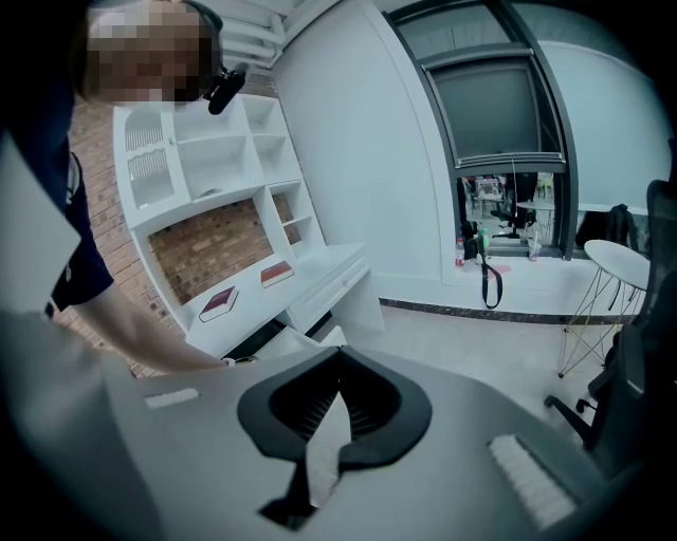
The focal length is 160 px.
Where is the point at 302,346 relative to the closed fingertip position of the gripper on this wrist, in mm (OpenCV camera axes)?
(-131, 226, 417)

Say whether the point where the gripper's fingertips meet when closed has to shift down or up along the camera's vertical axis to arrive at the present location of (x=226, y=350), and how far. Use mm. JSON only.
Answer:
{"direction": "down", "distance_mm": 197}

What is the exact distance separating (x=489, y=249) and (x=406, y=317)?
852 mm

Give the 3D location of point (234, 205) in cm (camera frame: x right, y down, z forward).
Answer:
(-72.2, -41.9, 92.5)

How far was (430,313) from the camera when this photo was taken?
48.57 inches

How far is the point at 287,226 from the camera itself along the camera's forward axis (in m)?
1.201

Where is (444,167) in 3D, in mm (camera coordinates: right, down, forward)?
(596, -576, 739)

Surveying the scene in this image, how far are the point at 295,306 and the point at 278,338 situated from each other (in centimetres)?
14.4

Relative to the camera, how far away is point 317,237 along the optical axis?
1.154m

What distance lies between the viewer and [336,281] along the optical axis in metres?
0.758

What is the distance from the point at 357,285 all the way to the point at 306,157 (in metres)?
1.149

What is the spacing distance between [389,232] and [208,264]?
1.237 metres

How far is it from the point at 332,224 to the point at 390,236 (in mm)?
526

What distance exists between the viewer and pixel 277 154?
0.953m

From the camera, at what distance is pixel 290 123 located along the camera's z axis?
1096 mm

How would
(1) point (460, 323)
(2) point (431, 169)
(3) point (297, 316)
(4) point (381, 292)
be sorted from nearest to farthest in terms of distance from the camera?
(3) point (297, 316) → (2) point (431, 169) → (1) point (460, 323) → (4) point (381, 292)

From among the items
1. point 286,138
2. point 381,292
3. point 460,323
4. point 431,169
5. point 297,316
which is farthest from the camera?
point 381,292

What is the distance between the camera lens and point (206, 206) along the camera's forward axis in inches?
26.94

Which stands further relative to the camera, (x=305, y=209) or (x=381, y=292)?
(x=381, y=292)

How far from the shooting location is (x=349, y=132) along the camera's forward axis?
91.8 cm

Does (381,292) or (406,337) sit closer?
(406,337)

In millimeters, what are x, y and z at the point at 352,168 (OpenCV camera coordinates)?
(83, -713, 1045)

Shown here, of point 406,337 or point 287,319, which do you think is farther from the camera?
point 406,337

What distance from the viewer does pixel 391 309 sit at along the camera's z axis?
1.428m

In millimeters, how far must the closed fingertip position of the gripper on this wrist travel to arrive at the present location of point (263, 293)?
687

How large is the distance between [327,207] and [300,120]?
0.799 m

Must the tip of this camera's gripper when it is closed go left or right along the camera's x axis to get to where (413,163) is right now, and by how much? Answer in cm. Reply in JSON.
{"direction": "right", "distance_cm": 44.3}
